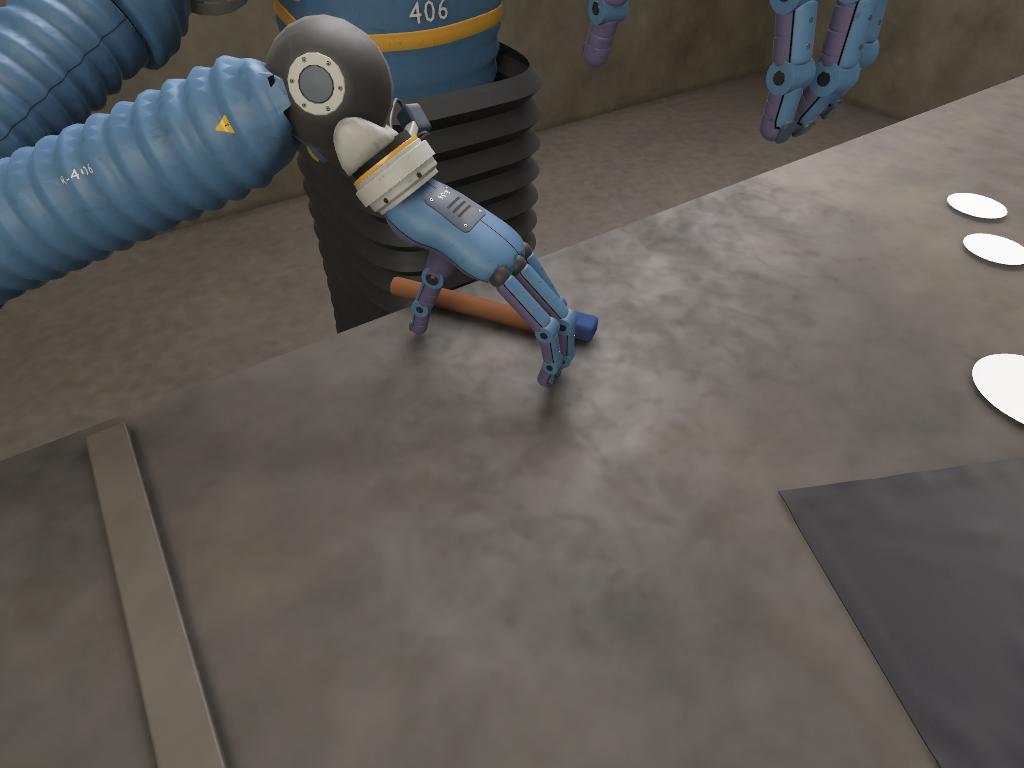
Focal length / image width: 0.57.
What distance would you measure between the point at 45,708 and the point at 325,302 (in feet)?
5.582

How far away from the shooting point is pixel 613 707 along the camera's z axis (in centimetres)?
34.0

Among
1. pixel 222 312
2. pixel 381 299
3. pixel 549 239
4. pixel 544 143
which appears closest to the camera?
pixel 381 299

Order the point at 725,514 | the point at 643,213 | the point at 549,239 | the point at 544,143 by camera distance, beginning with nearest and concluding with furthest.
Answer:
the point at 725,514
the point at 549,239
the point at 643,213
the point at 544,143

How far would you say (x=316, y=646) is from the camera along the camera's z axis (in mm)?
364

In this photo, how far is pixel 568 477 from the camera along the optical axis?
0.456 meters

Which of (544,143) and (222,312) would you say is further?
(544,143)

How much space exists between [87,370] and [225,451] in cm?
158.5

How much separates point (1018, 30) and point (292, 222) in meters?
3.171

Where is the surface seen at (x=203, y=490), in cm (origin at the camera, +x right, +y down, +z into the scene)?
(-23.1, 8.0, 44.6)

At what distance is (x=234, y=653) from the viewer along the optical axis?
36.1 cm

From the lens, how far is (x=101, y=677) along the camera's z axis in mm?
351

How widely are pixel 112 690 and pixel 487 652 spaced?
0.218 metres

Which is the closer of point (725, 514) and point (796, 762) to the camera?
point (796, 762)

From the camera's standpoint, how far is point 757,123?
9.983 feet

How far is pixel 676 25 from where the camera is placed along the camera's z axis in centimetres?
305.7

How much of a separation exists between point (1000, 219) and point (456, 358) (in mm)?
710

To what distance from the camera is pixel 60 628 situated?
0.371 metres

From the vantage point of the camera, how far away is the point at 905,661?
358 millimetres

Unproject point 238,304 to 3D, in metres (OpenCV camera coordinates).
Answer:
(-0.888, -0.258, 1.934)

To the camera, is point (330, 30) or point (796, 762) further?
point (330, 30)

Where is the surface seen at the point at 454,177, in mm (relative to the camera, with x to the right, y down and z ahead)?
(-81, -290, 838)

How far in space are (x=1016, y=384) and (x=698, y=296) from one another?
0.928ft
